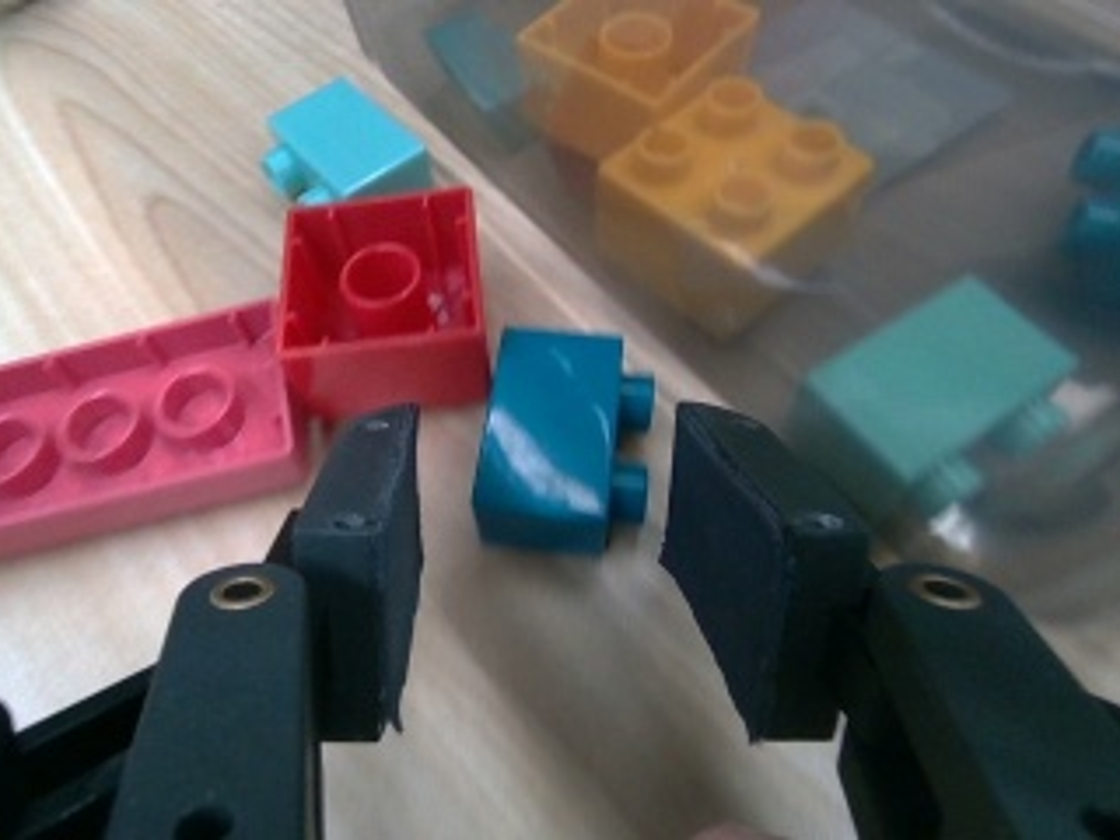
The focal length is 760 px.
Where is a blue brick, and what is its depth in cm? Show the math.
Position in the image: (551, 435)
Edges: (555, 552), (574, 332)
Size in the image = √((574 − 555)² + (552 − 332)²) = 221 px
Real size ≈ 3.4 cm
Distance from the camera = focal length × real size / size in the image = 760 × 3.4 / 221 = 11.7 cm
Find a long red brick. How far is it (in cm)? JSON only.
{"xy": [96, 449], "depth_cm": 12.4}
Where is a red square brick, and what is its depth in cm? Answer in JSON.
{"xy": [379, 316], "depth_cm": 11.9}
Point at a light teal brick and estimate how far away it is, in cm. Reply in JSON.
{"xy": [348, 145], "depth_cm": 14.7}
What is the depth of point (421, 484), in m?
0.12
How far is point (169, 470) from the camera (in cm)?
12.2
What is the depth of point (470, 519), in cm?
12.1
